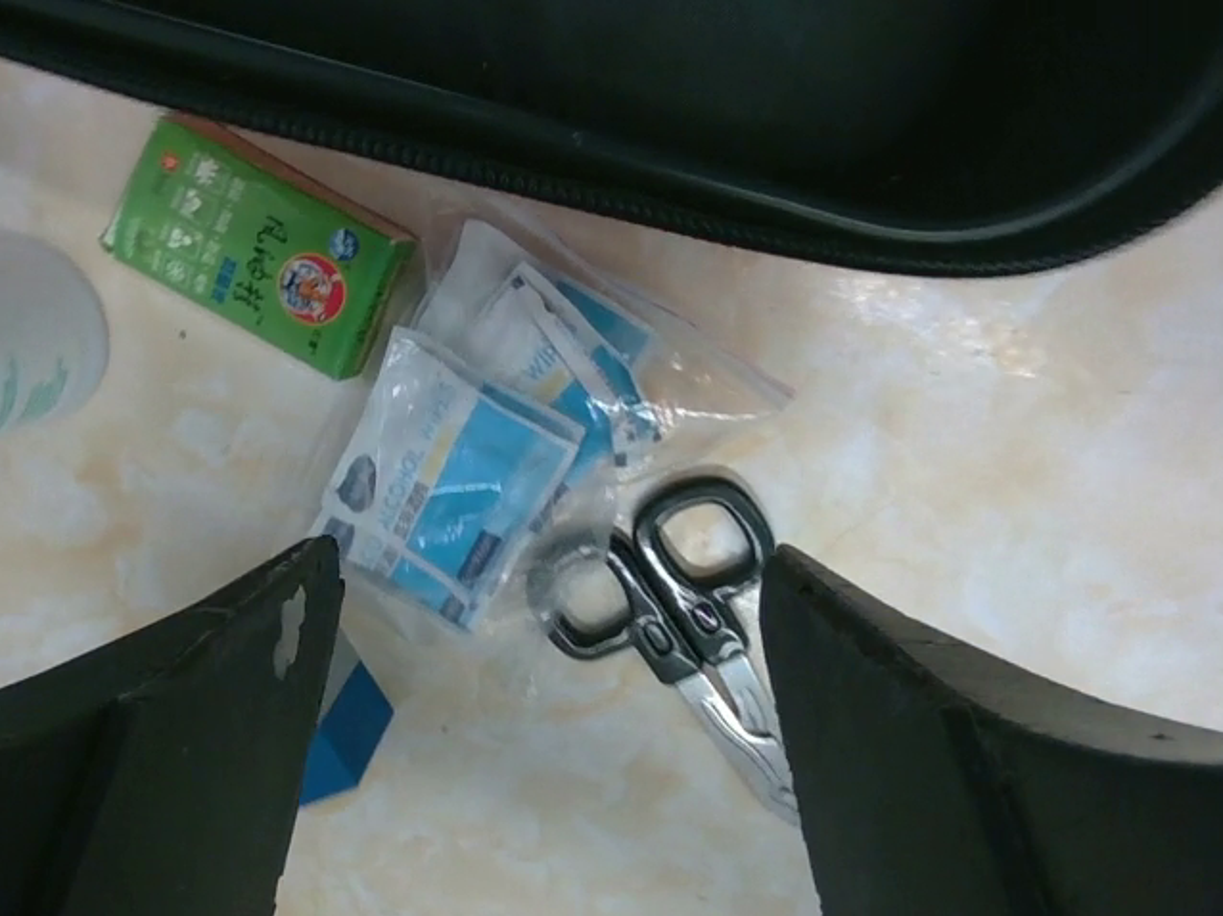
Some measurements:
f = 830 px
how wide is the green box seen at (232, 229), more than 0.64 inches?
Yep.
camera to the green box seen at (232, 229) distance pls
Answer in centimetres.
17.5 centimetres.
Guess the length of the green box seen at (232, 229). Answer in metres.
0.060 metres.
